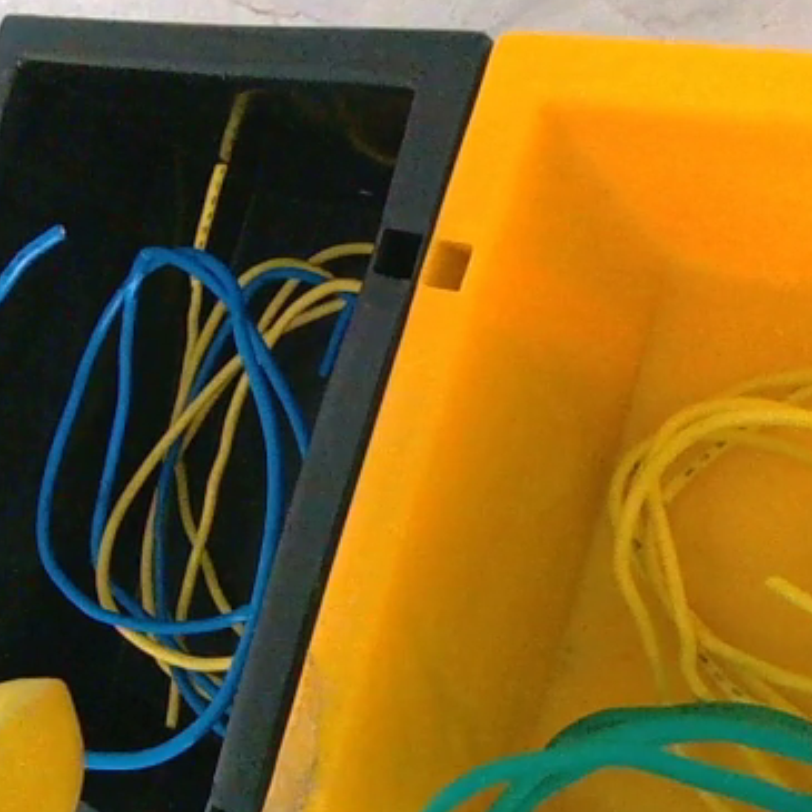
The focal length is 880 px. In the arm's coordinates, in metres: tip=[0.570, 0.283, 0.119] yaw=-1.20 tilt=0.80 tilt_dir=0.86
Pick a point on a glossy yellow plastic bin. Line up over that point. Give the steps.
Glossy yellow plastic bin: pixel (801, 105)
Spot straight below the gripper: (643, 663)
Gap right in the image ≈ 0.040 m
Gap up in the image ≈ 0.070 m
Image right, in the arm's axes = (cos(yaw), sin(yaw)) = (cos(-1.20), sin(-1.20)) = (0.362, -0.932)
Image up, in the arm's axes = (-sin(yaw), cos(yaw)) = (0.932, 0.362)
Move = gap right × image right + gap up × image up = 0.040 × (0.362, -0.932) + 0.070 × (0.932, 0.362) = (0.080, -0.012) m
New position = tip + move = (0.570, 0.283) + (0.080, -0.012) = (0.650, 0.271) m
Length of the move = √(0.080² + (-0.012)²) = 0.081 m
Lined up already (within 0.02 m)? 0.081 ≥ 0.02, so no
